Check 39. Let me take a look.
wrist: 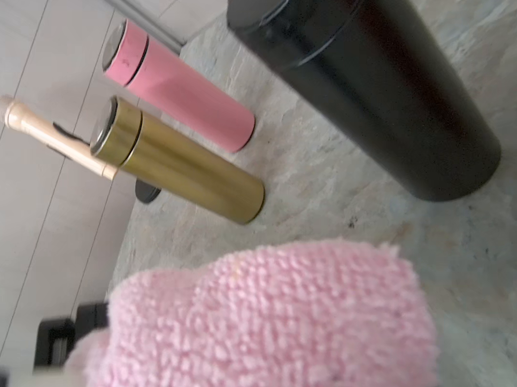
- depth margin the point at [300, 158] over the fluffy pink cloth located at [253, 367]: 15.0 in
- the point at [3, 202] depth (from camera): 23.0 in
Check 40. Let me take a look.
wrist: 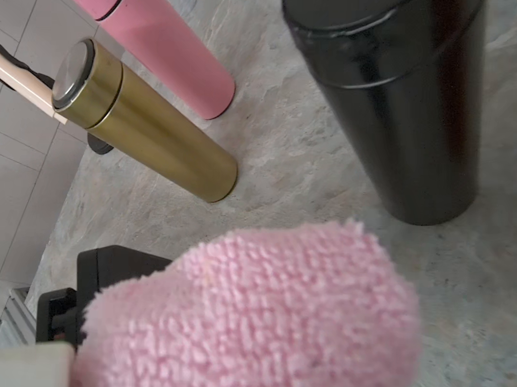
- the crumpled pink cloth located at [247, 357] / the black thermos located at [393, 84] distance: 5.3 in
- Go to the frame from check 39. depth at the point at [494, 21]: 13.7 in
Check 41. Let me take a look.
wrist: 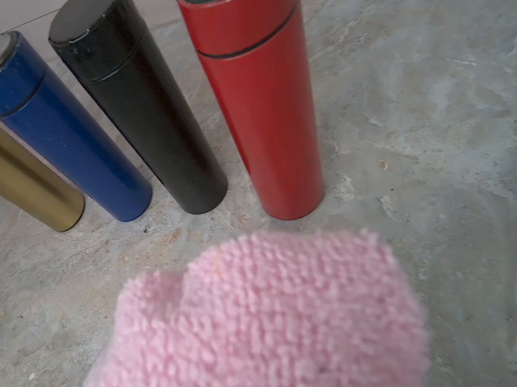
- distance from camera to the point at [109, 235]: 16.0 in
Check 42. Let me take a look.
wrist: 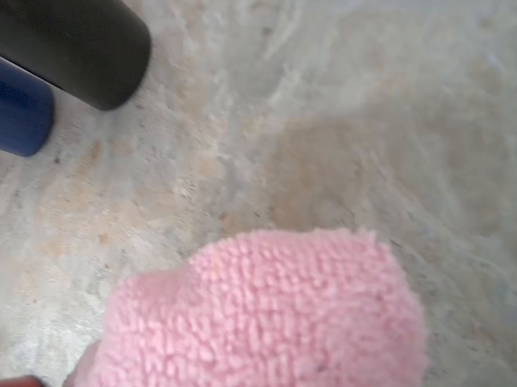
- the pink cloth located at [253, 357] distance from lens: 2.3 in
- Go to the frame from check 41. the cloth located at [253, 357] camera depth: 1.9 in
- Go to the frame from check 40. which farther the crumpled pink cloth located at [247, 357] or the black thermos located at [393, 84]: The black thermos
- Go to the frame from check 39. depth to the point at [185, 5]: 28.0 in
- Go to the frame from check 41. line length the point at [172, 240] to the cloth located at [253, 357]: 13.7 in
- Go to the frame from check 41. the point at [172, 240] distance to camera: 14.9 in
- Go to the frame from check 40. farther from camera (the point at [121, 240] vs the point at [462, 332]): The point at [121, 240]
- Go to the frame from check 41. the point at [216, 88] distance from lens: 8.9 in
